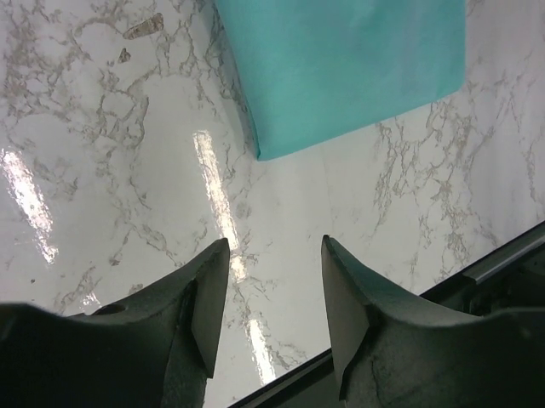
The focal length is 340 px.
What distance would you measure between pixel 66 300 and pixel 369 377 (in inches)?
8.08

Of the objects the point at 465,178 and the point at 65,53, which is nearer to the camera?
the point at 65,53

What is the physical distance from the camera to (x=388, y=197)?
32.3cm

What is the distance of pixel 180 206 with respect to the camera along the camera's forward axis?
23.0 centimetres

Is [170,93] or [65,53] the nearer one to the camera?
[65,53]

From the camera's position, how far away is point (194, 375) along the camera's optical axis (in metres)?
0.09

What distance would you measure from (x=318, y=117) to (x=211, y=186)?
0.308ft

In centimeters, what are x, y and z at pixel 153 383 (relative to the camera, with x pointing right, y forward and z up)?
(-2.4, 6.4, -3.5)

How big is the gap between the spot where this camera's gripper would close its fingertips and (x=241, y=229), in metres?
0.11

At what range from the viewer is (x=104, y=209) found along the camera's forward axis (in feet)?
0.68

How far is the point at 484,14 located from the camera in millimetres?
331

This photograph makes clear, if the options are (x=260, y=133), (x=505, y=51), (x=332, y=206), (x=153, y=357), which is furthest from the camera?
(x=505, y=51)

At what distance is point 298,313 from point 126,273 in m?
0.15

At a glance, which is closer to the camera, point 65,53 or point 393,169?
point 65,53

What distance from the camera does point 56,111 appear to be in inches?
7.28

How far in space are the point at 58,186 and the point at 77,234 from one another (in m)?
0.03

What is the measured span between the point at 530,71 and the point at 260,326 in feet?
1.38

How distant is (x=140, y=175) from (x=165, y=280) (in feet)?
0.45

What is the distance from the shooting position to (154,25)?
0.650 ft

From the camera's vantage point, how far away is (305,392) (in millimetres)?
325

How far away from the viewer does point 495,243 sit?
1.431 ft

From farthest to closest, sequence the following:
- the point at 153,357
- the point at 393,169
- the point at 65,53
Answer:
the point at 393,169
the point at 65,53
the point at 153,357

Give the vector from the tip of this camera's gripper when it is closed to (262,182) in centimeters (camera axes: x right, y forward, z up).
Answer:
(-1.0, 10.6, 3.6)

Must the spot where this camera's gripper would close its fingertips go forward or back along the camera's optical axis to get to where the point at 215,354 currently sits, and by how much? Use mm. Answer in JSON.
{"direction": "back", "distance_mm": 29}

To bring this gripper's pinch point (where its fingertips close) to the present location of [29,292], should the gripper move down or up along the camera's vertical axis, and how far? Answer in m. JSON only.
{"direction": "down", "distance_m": 0.034}

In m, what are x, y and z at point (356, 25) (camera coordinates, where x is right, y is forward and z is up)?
(0.059, 0.247, 0.135)

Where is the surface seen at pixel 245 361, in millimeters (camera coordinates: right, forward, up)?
(-27, 285, -135)
